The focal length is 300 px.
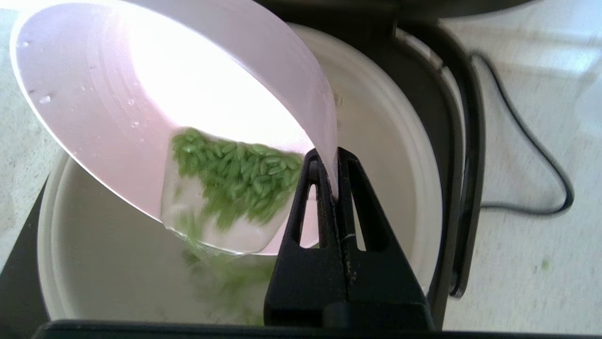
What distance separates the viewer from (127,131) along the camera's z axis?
165 millimetres

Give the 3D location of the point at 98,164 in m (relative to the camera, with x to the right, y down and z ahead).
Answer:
(-0.107, -0.003, 0.158)

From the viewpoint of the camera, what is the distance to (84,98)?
0.477 feet

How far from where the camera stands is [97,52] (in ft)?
0.448

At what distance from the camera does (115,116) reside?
0.159 metres

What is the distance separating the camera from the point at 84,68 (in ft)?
0.452

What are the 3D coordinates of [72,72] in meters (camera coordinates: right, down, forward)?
(-0.103, -0.044, 0.134)

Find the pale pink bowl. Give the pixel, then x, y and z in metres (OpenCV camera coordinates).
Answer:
(155, 94), at (-0.080, -0.042, 0.165)

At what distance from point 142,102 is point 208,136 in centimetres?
3.9

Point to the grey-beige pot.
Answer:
(385,156)

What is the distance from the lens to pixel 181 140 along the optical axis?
7.06 inches

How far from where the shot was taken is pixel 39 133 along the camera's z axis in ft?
1.411

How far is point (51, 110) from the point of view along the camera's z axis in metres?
0.136

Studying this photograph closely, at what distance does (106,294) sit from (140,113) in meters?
0.114

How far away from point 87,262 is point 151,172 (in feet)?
0.229
